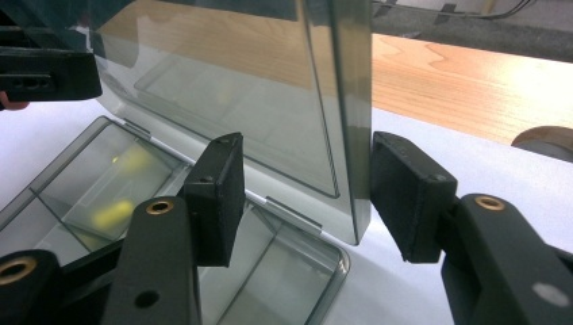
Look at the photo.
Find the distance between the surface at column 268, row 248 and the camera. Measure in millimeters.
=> 170 millimeters.
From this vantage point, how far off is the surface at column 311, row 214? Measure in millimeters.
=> 128 millimeters.
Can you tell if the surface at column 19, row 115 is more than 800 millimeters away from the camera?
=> Nope.
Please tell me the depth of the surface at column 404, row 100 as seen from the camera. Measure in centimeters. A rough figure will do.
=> 23 centimeters.
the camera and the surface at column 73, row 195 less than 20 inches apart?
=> Yep.
